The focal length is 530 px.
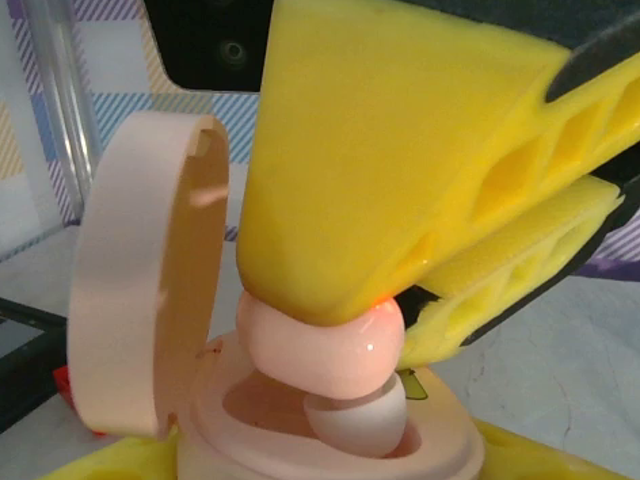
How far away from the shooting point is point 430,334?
0.265ft

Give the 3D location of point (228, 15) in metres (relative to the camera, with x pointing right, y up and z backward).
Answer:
(-0.023, 0.057, -0.137)

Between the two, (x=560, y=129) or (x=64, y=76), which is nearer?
(x=560, y=129)

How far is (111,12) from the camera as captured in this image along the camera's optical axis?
2.162 ft

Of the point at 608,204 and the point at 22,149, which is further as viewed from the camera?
the point at 22,149

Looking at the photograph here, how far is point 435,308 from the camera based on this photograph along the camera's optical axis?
0.251 feet

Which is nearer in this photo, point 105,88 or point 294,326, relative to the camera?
point 294,326

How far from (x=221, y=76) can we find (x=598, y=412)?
34.3 cm

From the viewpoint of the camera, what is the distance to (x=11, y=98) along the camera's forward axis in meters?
0.646

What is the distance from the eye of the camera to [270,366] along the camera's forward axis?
0.063 m

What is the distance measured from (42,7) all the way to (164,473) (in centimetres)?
73.6

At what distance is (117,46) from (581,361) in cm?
63.0

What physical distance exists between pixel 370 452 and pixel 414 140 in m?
0.035

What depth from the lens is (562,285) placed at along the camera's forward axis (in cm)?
52.2

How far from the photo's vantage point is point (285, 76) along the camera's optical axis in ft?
0.199

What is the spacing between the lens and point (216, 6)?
0.135 metres

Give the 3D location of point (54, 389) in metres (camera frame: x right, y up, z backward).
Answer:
(-0.197, -0.111, -0.391)
